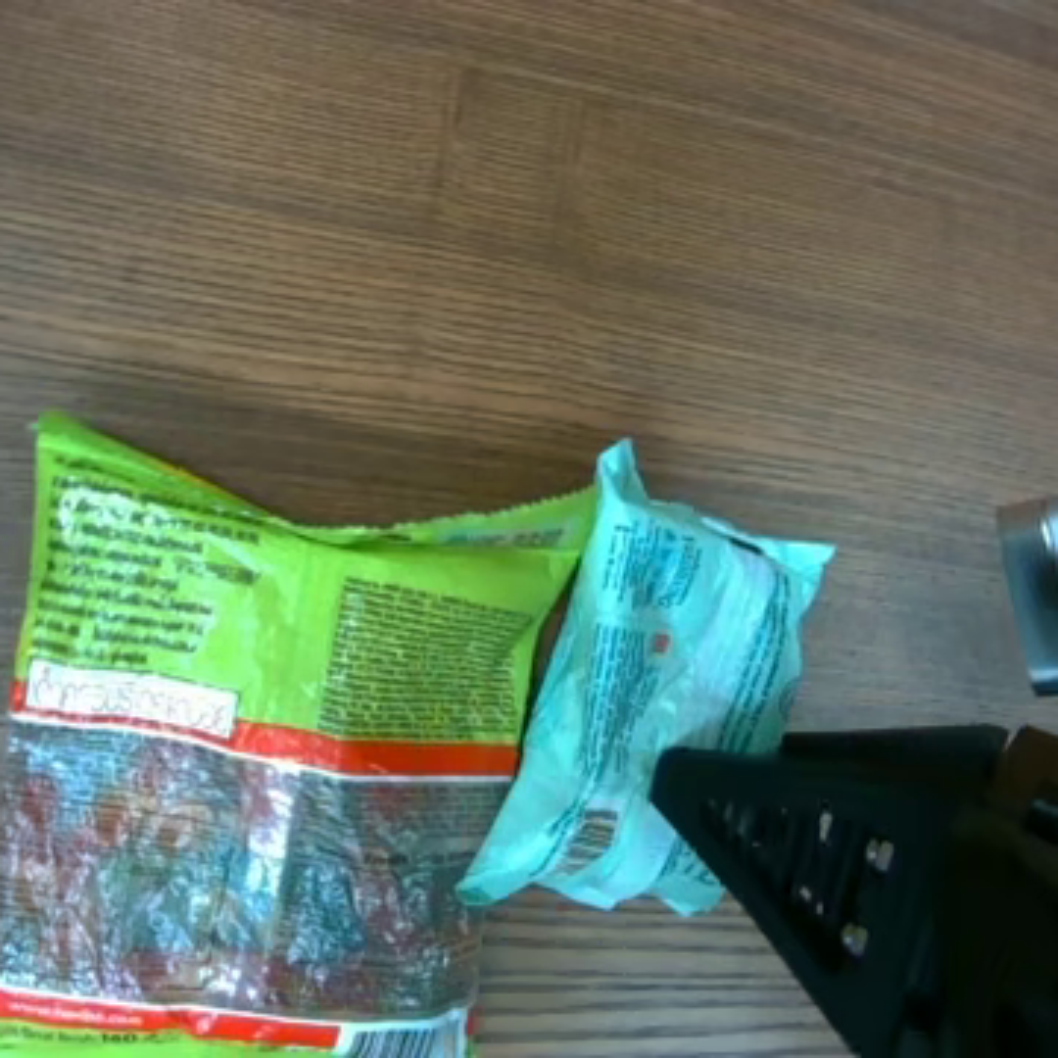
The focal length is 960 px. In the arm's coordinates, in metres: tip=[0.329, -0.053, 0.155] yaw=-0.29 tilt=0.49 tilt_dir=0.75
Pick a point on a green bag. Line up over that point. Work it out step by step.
Green bag: at (257, 733)
Going straight down, the gripper lands at: (306, 650)
Error right in the picture ≈ -0.012 m
Error up in the picture ≈ -0.020 m
Picture right, in the arm's axes = (cos(yaw), sin(yaw)) = (cos(-0.29), sin(-0.29)) = (0.958, -0.286)
Picture up, in the arm's axes = (-sin(yaw), cos(yaw)) = (0.286, 0.958)
Move = error right × picture right + error up × picture up = -0.012 × (0.958, -0.286) + (-0.020) × (0.286, 0.958) = (-0.017, -0.016) m
Target = tip + move = (0.329, -0.053) + (-0.017, -0.016) = (0.312, -0.069) m
Distance to move = √((-0.017)² + (-0.016)²) = 0.023 m
Lined up before moving (within 0.02 m)? 0.023 ≥ 0.02, so no
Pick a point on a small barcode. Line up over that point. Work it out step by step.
Small barcode: at (595, 847)
Going straight down, the gripper lands at: (306, 650)
Error right in the picture ≈ 0.073 m
Error up in the picture ≈ -0.053 m
Picture right, in the arm's axes = (cos(yaw), sin(yaw)) = (cos(-0.29), sin(-0.29)) = (0.958, -0.286)
Picture up, in the arm's axes = (-sin(yaw), cos(yaw)) = (0.286, 0.958)
Move = error right × picture right + error up × picture up = 0.073 × (0.958, -0.286) + (-0.053) × (0.286, 0.958) = (0.055, -0.072) m
Target = tip + move = (0.329, -0.053) + (0.055, -0.072) = (0.384, -0.125) m
Distance to move = √(0.055² + (-0.072)²) = 0.091 m
Lined up before moving (within 0.02 m)? 0.091 ≥ 0.02, so no
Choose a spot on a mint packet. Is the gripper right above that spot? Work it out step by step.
Mint packet: at (677, 674)
Going straight down, the gripper lands at: (306, 650)
Error right in the picture ≈ 0.097 m
Error up in the picture ≈ -0.009 m
Picture right, in the arm's axes = (cos(yaw), sin(yaw)) = (cos(-0.29), sin(-0.29)) = (0.958, -0.286)
Picture up, in the arm's axes = (-sin(yaw), cos(yaw)) = (0.286, 0.958)
Move = error right × picture right + error up × picture up = 0.097 × (0.958, -0.286) + (-0.009) × (0.286, 0.958) = (0.090, -0.036) m
Target = tip + move = (0.329, -0.053) + (0.090, -0.036) = (0.419, -0.089) m
Distance to move = √(0.090² + (-0.036)²) = 0.097 m
Lined up (within 0.02 m)? 0.097 ≥ 0.02, so no
